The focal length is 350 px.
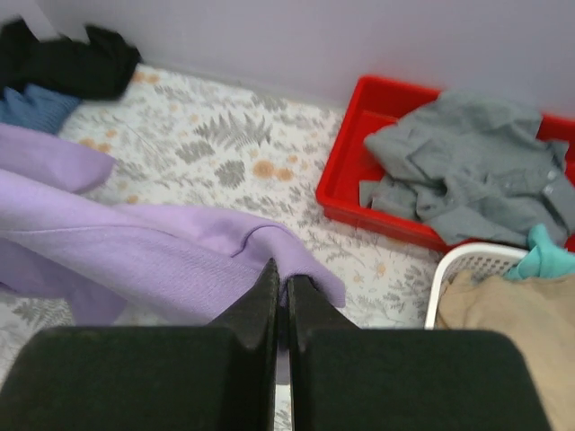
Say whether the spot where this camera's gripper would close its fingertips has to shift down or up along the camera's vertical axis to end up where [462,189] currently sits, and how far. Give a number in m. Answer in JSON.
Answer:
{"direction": "up", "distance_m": 0.062}

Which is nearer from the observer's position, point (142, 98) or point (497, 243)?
point (497, 243)

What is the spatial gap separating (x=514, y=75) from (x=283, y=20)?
0.394 metres

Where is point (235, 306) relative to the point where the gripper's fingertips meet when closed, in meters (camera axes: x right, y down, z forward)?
(-0.012, 0.004, -0.056)

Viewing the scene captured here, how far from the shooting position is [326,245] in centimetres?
57.2

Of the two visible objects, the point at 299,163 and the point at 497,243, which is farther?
the point at 299,163

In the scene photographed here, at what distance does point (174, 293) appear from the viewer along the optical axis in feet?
0.476

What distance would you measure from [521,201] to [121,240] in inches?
22.04

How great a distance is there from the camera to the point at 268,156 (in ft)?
2.168

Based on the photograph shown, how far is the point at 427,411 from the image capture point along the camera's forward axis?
2.9 centimetres

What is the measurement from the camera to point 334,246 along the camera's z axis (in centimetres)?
57.2

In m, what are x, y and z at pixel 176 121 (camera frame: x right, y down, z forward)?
(-0.224, -0.197, 0.708)

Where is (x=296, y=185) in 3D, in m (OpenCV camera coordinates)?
(0.015, -0.061, 0.629)

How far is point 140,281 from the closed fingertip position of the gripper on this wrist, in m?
0.060

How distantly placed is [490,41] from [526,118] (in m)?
0.143

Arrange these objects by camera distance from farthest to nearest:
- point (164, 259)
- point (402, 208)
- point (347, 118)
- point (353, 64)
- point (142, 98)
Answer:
1. point (142, 98)
2. point (353, 64)
3. point (347, 118)
4. point (402, 208)
5. point (164, 259)

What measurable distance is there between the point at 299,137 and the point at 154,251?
56.6 cm

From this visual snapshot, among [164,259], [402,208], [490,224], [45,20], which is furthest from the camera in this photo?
[45,20]

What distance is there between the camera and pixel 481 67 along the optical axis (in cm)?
56.7

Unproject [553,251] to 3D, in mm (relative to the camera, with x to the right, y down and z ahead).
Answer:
(342, 42, 448)

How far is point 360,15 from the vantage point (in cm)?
56.3

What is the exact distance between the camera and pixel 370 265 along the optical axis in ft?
1.820

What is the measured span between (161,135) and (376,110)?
42.3 centimetres

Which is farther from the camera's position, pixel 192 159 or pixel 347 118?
pixel 192 159

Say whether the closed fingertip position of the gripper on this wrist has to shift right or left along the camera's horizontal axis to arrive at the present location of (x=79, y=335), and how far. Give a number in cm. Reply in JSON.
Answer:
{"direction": "left", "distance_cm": 1.9}

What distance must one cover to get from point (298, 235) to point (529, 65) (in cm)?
44.5

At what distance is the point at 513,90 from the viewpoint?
579 millimetres
